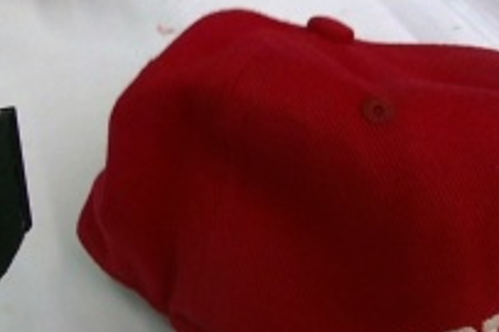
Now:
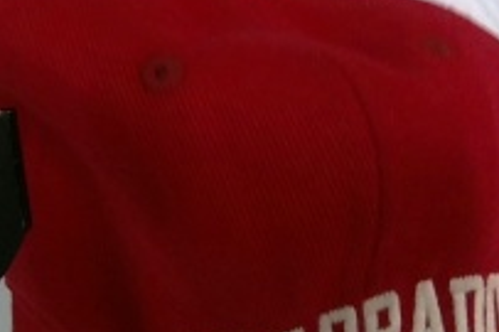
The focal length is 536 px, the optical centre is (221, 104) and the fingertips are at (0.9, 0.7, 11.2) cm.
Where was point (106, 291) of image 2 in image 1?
[307, 311]
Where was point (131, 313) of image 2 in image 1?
[332, 329]
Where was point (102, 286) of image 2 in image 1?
[302, 307]
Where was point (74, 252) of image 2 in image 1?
[276, 278]
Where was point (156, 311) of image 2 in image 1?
[358, 322]
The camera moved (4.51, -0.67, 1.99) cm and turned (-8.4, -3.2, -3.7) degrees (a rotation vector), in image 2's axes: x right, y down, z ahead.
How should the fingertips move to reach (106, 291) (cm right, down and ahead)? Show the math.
Match in image 1: (307, 311)
Lens distortion: small
Without the rotation = (307, 311) rotated by (8.4, 3.2, 3.7) degrees = (323, 232)
Disparity in x = 323 - 106 = 217 px
Pixels from centre = 323 - 221 = 102 px
Depth = (focal length * move right - pixels from centre * move ahead) / disparity = (536 * 4.51 - 102 * 1.99) / 217 = (2417.36 - 202.98) / 217 = 2214.38 / 217 = 10.2 cm
Right of the camera = (x - centre x) * depth / focal length = (106 - 221) * 10.2 / 536 = -2.2 cm
Down from the camera = (y - centre y) * depth / focal length = (291 - 104) * 10.2 / 536 = 3.6 cm
Offset = (right, down, depth) - fingertips = (-2.2, 3.6, 10.2) - (0.9, 0.7, 11.2) = (-3.1, 2.9, -1.0) cm
Between the fingers? no
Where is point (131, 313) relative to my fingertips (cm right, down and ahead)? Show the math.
Match in image 1: (332, 329)
Lens distortion: small
Without the rotation = (332, 329) rotated by (8.4, 3.2, 3.7) degrees = (345, 251)
Disparity in x = 345 - 131 = 214 px
Pixels from centre = 345 - 221 = 124 px
Depth = (focal length * move right - pixels from centre * move ahead) / disparity = (536 * 4.51 - 124 * 1.99) / 214 = (2417.36 - 246.76) / 214 = 2170.6 / 214 = 10.1 cm
Right of the camera = (x - centre x) * depth / focal length = (131 - 221) * 10.1 / 536 = -1.7 cm
Down from the camera = (y - centre y) * depth / focal length = (313 - 104) * 10.1 / 536 = 3.9 cm
Offset = (right, down, depth) - fingertips = (-1.7, 3.9, 10.1) - (0.9, 0.7, 11.2) = (-2.6, 3.2, -1.1) cm
Between the fingers? no
